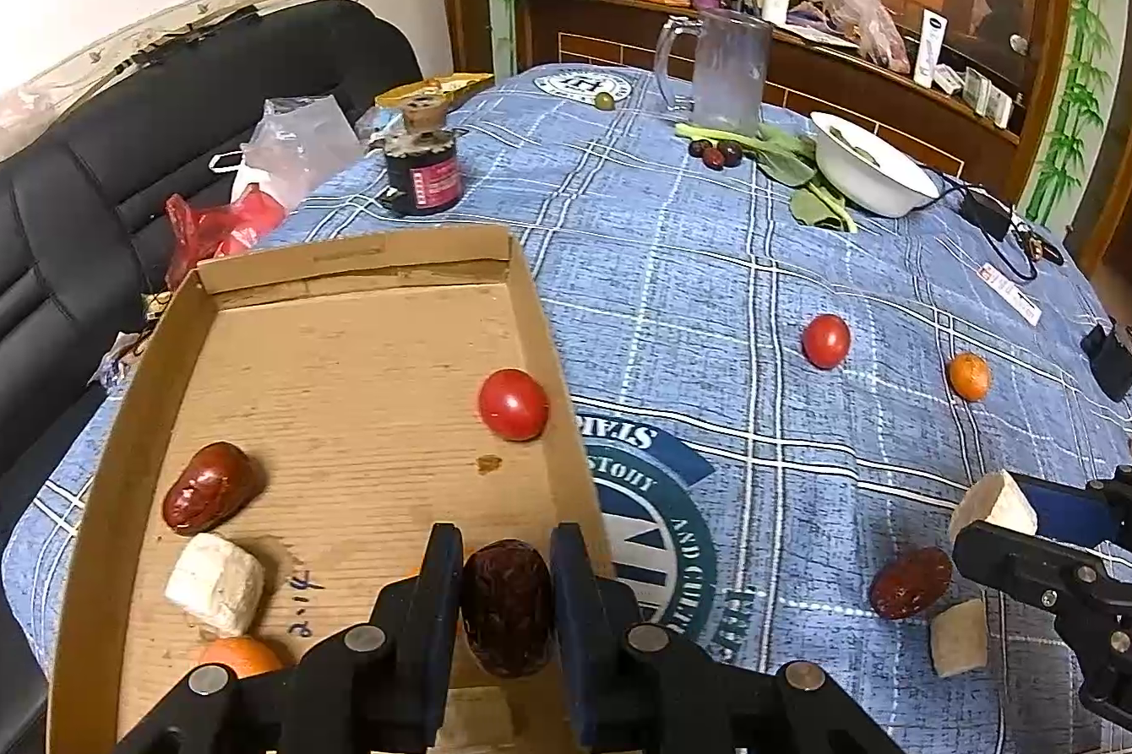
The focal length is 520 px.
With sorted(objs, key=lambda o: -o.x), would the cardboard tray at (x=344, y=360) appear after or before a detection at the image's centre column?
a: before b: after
b
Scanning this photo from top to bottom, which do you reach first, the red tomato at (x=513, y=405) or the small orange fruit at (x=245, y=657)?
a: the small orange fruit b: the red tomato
b
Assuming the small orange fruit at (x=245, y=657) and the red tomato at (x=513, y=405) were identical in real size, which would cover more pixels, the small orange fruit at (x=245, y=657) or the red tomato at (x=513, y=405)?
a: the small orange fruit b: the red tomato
a
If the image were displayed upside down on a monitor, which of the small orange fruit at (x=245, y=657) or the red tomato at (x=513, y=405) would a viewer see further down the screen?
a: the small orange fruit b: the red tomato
b
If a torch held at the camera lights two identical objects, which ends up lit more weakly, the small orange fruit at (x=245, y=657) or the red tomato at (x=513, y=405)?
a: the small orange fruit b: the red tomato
b
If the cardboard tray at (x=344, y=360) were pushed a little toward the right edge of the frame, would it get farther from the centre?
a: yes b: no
b
